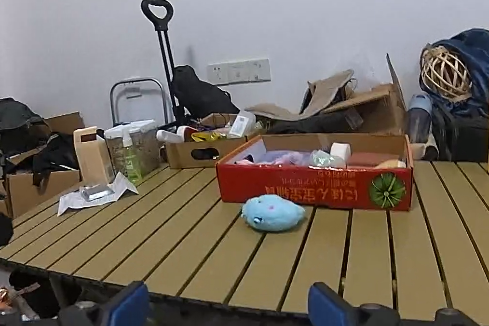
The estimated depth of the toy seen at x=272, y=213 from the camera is 50cm.
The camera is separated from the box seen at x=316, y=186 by 55cm.
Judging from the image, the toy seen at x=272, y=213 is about 9cm long.
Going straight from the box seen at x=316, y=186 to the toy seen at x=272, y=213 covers 10cm.
